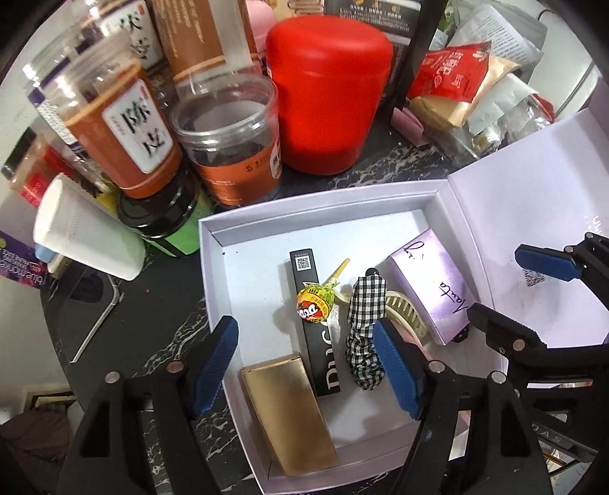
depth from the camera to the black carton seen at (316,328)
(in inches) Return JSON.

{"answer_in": 6.7}

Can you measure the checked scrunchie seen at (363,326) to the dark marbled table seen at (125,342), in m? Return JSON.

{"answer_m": 0.237}

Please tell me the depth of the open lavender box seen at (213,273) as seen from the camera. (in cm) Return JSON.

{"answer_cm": 16.8}

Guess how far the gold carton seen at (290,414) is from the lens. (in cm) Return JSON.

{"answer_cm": 13.8}

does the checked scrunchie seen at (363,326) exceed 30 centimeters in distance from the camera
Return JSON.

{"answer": false}

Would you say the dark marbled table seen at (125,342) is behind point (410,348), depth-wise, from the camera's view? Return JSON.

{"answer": true}

